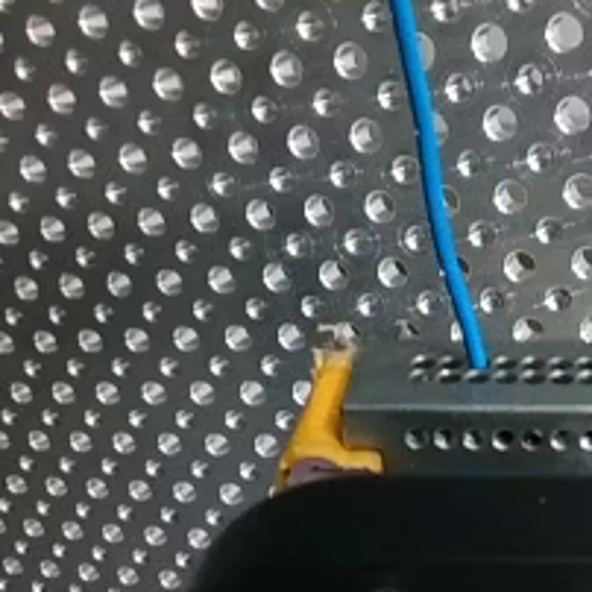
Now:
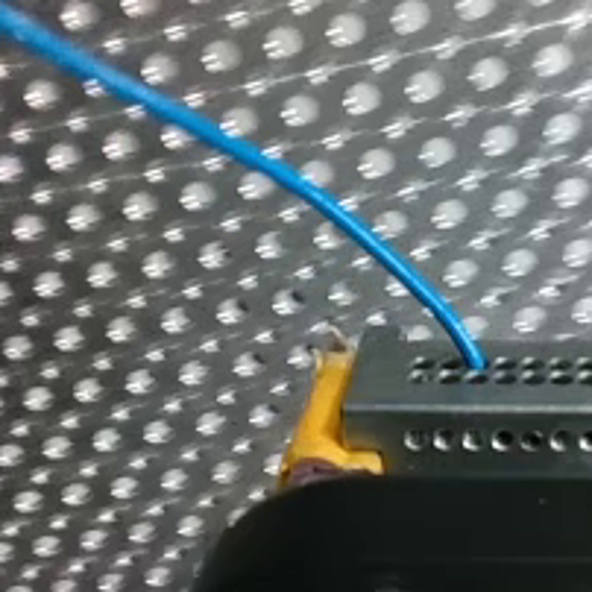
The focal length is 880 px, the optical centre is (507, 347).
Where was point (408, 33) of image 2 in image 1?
out of view
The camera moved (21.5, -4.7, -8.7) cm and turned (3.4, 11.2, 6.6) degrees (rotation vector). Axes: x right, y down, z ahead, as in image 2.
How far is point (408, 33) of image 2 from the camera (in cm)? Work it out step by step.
Same point in image 1: out of view, so can't triangulate
Estimated depth ≈ 29.5 cm
